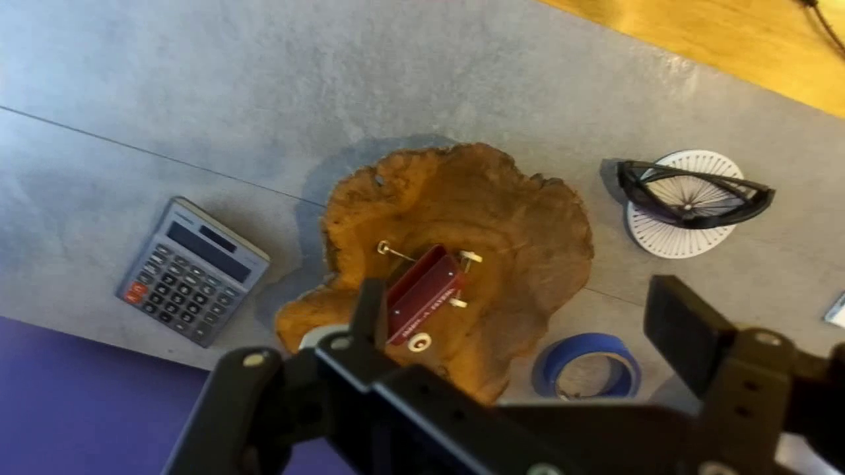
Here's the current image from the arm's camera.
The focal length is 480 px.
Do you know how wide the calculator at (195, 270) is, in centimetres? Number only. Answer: 10.1
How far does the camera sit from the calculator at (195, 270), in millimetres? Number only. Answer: 459
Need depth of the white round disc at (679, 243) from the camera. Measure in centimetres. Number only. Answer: 46.2
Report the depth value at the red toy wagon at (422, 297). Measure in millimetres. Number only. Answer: 433
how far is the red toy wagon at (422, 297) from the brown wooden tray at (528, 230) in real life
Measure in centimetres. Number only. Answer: 11.3
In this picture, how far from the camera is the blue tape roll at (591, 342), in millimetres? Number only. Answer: 501
